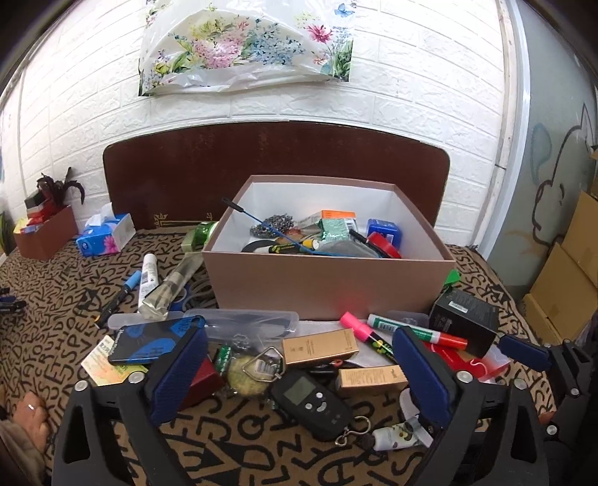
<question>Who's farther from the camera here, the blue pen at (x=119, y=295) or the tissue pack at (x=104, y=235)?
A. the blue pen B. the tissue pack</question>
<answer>B</answer>
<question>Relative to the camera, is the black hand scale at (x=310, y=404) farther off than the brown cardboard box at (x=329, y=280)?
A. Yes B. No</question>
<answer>B</answer>
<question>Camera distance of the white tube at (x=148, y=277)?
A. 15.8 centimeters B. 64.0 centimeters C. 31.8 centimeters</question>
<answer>C</answer>
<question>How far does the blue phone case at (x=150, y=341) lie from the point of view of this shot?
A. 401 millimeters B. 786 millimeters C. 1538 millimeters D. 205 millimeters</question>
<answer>D</answer>
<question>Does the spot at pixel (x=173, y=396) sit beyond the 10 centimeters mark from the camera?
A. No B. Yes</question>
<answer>A</answer>
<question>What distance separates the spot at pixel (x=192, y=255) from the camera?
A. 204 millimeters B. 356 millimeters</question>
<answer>B</answer>
